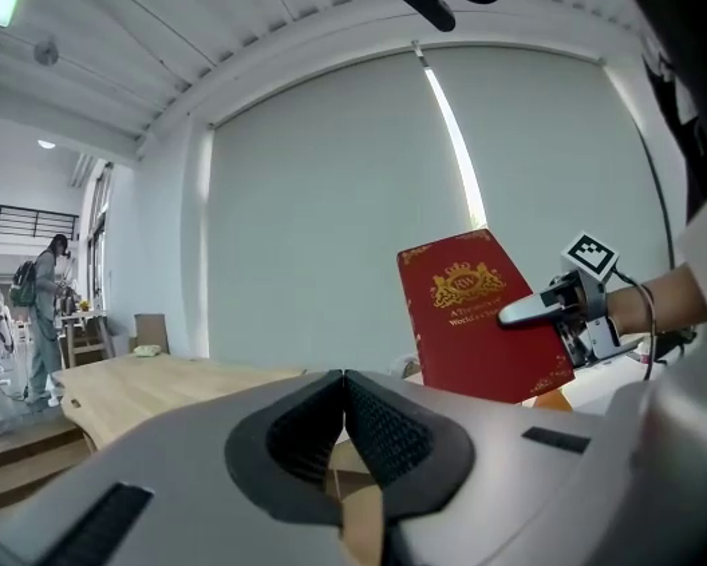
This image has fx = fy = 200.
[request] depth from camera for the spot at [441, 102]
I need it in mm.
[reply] ~860mm
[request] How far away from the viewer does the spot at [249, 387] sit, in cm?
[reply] ~69.2cm
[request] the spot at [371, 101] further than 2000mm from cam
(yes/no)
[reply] no
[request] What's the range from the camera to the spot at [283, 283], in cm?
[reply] ~113.1cm
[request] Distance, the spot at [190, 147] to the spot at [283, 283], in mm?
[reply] ~1348mm
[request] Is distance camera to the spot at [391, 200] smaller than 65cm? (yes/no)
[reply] no
